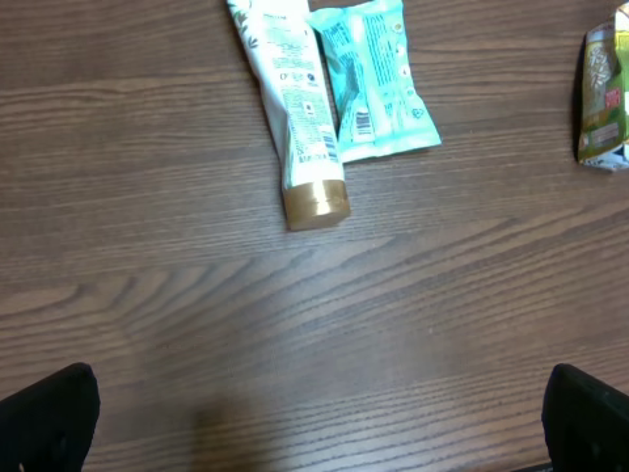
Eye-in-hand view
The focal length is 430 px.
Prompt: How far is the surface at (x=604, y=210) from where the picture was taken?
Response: I'd say 37.9 centimetres.

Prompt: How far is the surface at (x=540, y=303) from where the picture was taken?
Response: I'd say 36.4 centimetres.

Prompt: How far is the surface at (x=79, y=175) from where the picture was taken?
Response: I'd say 33.4 centimetres.

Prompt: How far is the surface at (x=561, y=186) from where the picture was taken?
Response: I'd say 37.7 centimetres.

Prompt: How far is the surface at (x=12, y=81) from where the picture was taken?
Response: I'd say 33.6 centimetres.

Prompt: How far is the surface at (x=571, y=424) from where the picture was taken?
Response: I'd say 7.9 centimetres.

